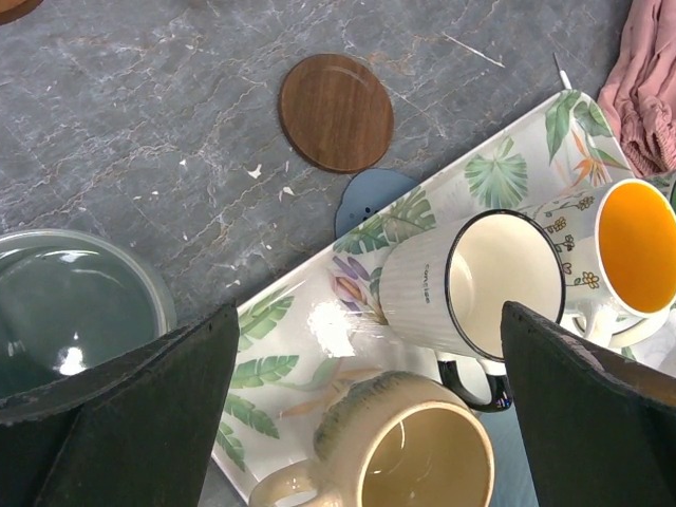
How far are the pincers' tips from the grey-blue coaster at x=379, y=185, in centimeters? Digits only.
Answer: 21.3
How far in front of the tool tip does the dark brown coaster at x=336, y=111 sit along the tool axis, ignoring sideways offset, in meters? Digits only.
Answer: 0.214
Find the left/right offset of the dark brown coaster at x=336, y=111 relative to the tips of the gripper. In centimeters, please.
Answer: left by 2.3
